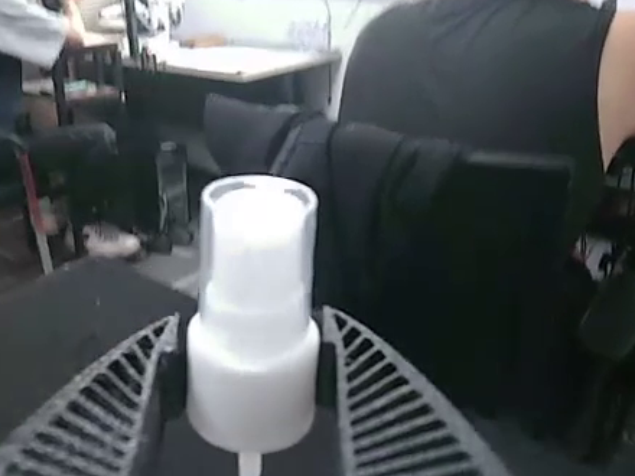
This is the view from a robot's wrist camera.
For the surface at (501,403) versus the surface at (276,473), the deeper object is the surface at (501,403).
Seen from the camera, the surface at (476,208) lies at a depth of 0.649 metres.
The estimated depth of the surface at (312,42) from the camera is 2.491 metres.
